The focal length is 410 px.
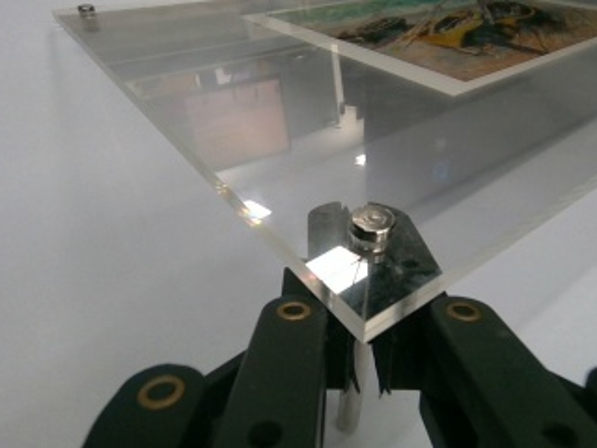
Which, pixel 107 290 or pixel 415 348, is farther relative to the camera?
pixel 107 290

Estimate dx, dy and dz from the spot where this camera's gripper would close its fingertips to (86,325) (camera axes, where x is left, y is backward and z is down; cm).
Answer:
(7.6, -0.8, 2.2)

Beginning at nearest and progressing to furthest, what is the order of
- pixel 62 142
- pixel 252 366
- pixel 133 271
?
1. pixel 252 366
2. pixel 133 271
3. pixel 62 142

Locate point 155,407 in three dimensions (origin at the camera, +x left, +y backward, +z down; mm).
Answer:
(19, -53, 24)

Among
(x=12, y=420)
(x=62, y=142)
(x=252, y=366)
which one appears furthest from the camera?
(x=62, y=142)

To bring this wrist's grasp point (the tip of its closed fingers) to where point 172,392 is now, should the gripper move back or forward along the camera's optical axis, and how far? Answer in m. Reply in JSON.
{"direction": "back", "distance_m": 0.057}

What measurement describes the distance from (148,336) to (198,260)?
3.0 cm

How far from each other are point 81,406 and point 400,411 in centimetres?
8.3

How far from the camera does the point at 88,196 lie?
15.2 centimetres

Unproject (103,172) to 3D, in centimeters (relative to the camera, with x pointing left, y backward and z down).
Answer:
(7.6, -16.0, -2.0)

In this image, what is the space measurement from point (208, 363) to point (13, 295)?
0.208 feet

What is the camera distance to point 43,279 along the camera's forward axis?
0.129m

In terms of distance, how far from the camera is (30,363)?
11.2 centimetres

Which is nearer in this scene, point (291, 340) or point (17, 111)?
point (291, 340)

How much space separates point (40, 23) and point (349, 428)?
257 mm

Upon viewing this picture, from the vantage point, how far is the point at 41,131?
0.171 meters

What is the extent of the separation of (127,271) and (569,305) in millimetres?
155

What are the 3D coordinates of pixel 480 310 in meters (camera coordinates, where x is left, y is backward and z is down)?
(-0.032, -0.070, 0.015)

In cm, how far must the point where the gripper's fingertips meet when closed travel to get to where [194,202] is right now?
6.9

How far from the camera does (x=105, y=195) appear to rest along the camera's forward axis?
0.153 metres

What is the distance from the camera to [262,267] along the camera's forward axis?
0.140 meters

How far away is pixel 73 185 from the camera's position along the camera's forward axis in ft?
0.507

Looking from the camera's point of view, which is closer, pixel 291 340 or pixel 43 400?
pixel 291 340

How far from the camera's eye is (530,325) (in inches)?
5.34

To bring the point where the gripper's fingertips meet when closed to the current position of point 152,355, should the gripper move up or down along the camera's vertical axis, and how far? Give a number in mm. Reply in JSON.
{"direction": "down", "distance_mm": 30}

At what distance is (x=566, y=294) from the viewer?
14.6cm
